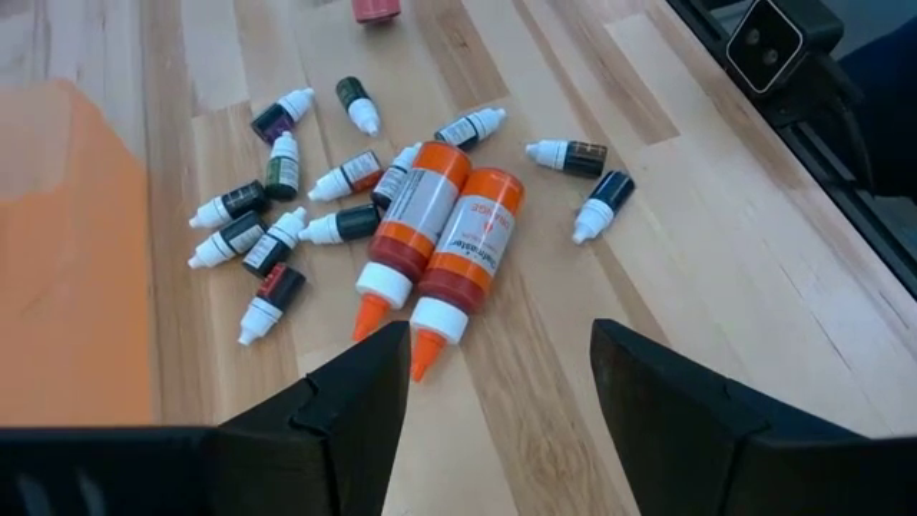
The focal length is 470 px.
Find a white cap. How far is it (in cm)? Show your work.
Position in the image: (383, 281)
Edge pixels: (361, 274), (407, 295)
Size in the image = √((407 − 361)² + (295 − 274)²) = 51 px
True size ≈ 2.6 cm
Depth = focal length × true size / size in the image = 470 × 2.6 / 51 = 24.0 cm
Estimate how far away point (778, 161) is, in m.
0.28
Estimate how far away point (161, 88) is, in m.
0.35
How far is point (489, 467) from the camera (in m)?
0.23
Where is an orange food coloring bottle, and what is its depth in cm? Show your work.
Position in the image: (466, 258)
Edge pixels: (412, 378), (506, 172)
Size in the image = √((506 − 412)² + (378 − 172)²) = 226 px
True size ≈ 11.9 cm
Depth = focal length × true size / size in the image = 470 × 11.9 / 226 = 24.7 cm
